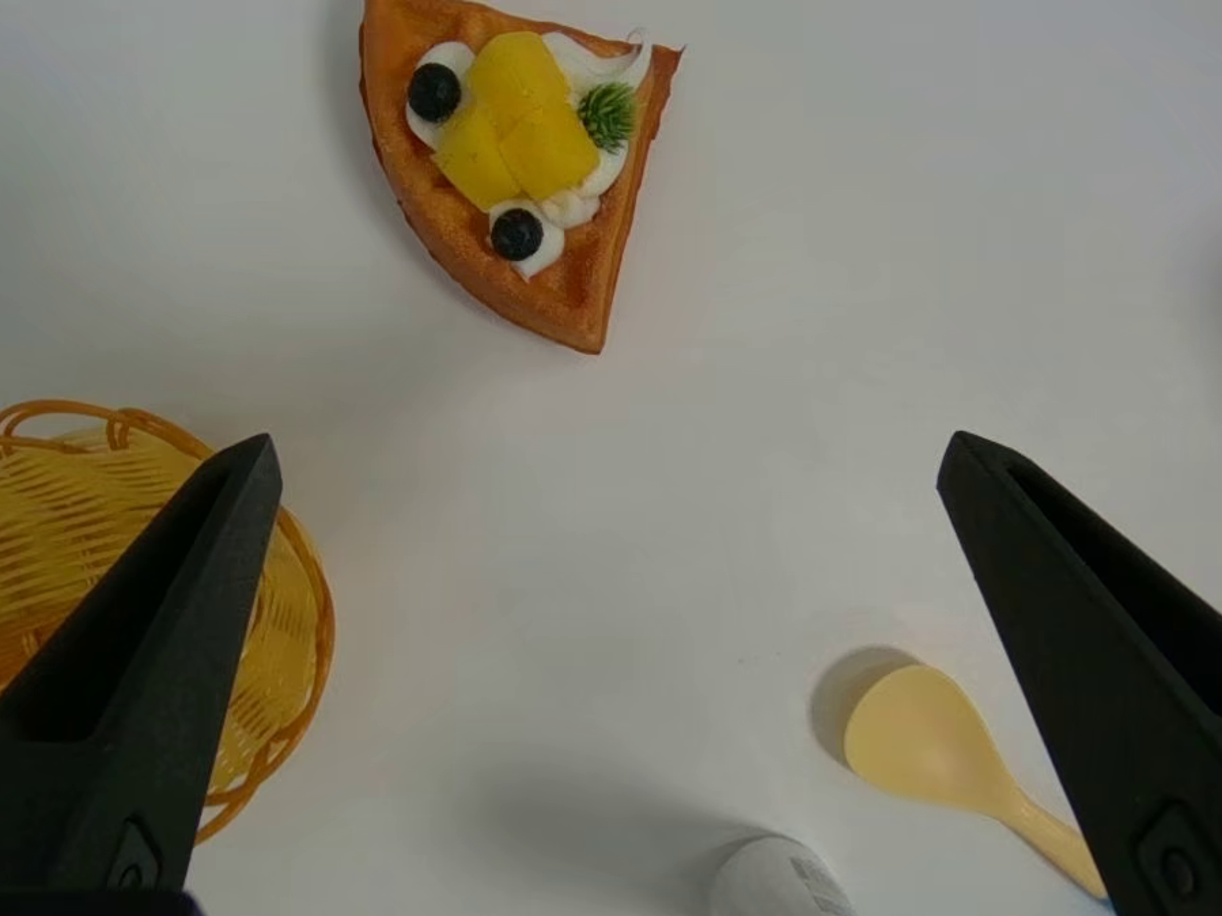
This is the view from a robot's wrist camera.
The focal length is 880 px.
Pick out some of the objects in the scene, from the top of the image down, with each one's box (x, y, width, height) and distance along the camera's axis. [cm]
waffle slice with fruit: [360, 0, 320, 353]; 20.8 cm
yellow spoon: [844, 665, 264, 235]; 27.0 cm

